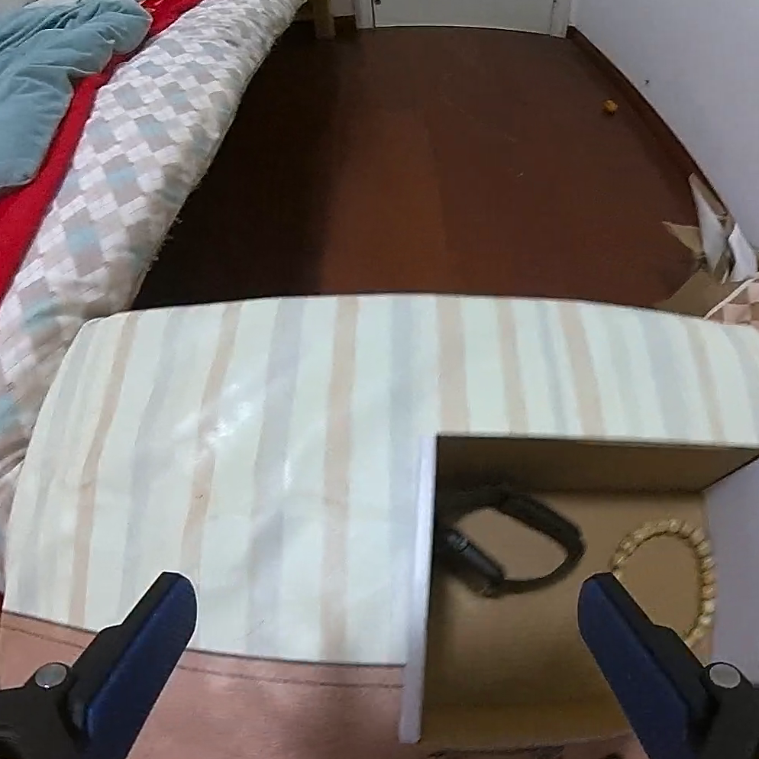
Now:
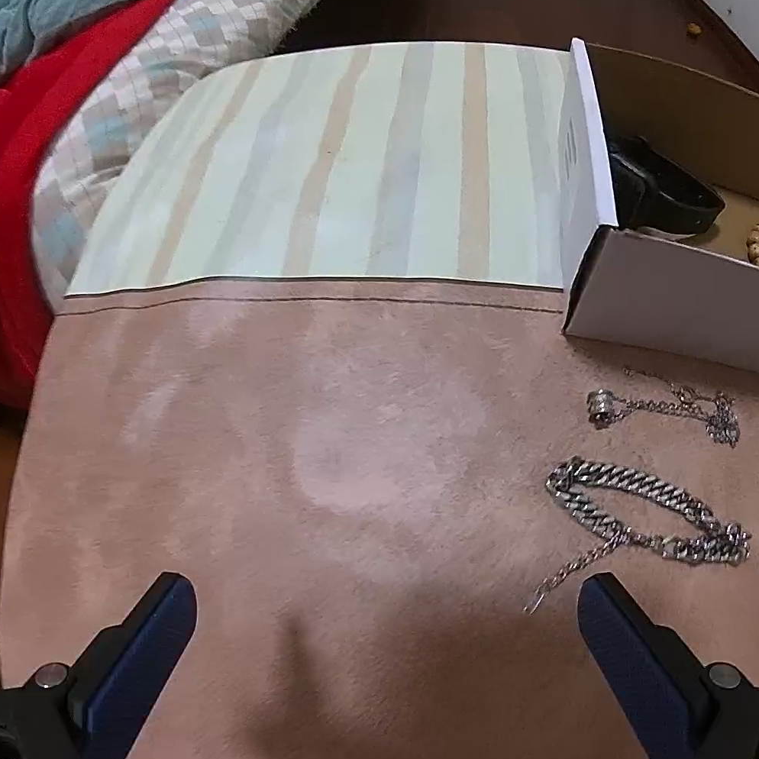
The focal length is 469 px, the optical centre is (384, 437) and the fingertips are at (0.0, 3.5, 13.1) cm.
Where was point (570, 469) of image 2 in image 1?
out of view
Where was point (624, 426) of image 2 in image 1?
out of view
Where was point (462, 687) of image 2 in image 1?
out of view
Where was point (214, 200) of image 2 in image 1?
[108, 541]
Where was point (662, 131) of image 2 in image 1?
[529, 469]
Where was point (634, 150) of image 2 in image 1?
[494, 504]
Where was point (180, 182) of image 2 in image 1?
[74, 519]
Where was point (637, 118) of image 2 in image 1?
[501, 465]
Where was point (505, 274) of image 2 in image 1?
[360, 651]
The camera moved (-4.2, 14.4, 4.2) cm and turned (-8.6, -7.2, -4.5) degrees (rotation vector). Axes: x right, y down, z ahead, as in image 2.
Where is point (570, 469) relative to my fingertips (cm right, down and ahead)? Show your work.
Match in image 1: out of view, so can't triangulate
Depth by eye ~ 16.0 cm
Right of the camera ~ 6.8 cm
Down from the camera ~ 1.2 cm
Offset = (right, down, depth) - fingertips = (6.8, 1.2, 16.0) - (0.0, 3.5, 13.1) = (6.8, -2.3, 2.9) cm
Would closing now pinch that exact spot? no
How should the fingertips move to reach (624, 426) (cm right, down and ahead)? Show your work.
Match in image 1: out of view, so can't triangulate
Depth by eye ~ 16.4 cm
Right of the camera ~ 9.3 cm
Down from the camera ~ -0.4 cm
Offset = (right, down, depth) - fingertips = (9.3, -0.4, 16.4) - (0.0, 3.5, 13.1) = (9.3, -3.9, 3.3) cm
Would closing now pinch that exact spot? no
